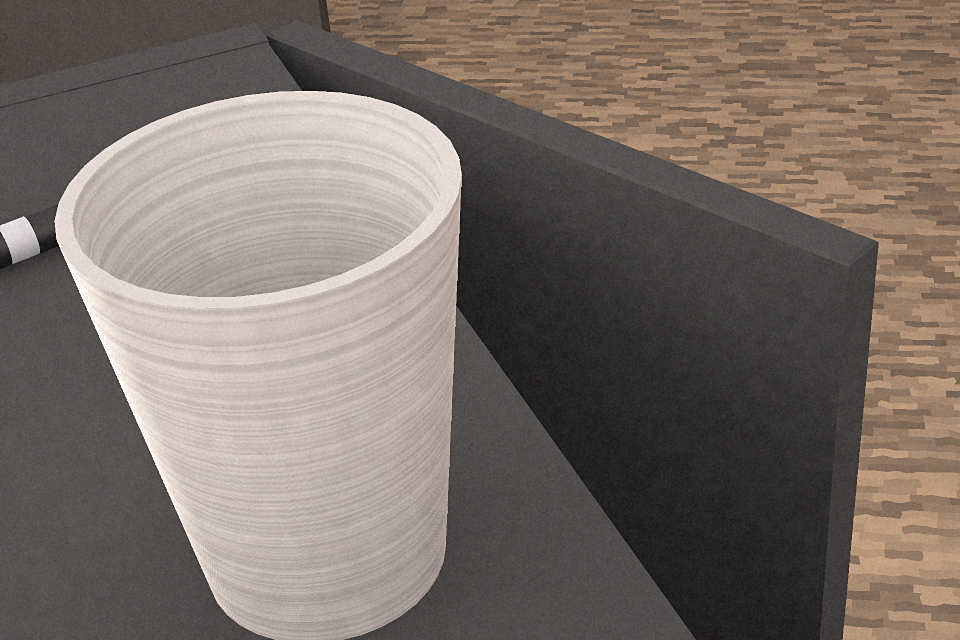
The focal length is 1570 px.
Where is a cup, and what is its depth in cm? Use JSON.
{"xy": [294, 379], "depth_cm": 25.8}
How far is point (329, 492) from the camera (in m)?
0.28
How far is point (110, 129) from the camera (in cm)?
48.3
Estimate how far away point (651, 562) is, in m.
0.52
